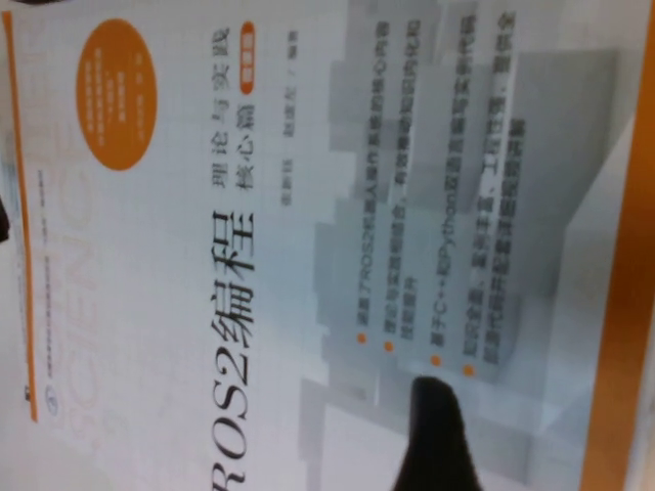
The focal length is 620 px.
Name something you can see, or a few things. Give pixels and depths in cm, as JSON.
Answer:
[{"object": "cover", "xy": [297, 276], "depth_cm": 14.1}]

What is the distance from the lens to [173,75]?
0.16 m

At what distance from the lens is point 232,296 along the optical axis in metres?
0.16

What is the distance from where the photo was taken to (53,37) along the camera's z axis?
194 mm

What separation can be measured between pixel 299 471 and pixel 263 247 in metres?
0.06

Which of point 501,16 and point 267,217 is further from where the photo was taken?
point 267,217

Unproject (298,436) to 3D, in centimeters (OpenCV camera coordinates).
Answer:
(-0.6, 4.2, 14.9)

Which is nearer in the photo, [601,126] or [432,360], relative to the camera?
[601,126]

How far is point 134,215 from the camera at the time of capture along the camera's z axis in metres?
0.18

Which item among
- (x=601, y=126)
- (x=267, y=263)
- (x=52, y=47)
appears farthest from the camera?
(x=52, y=47)

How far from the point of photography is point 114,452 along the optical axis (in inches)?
8.30

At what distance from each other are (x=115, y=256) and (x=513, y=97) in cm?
13.2

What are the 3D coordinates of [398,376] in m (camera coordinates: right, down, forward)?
(0.015, 0.024, 0.126)

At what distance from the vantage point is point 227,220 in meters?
0.15

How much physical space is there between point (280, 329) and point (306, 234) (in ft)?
0.08

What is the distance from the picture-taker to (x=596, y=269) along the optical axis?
0.10 m

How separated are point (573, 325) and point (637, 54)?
1.67 inches

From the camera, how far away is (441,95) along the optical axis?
111 mm
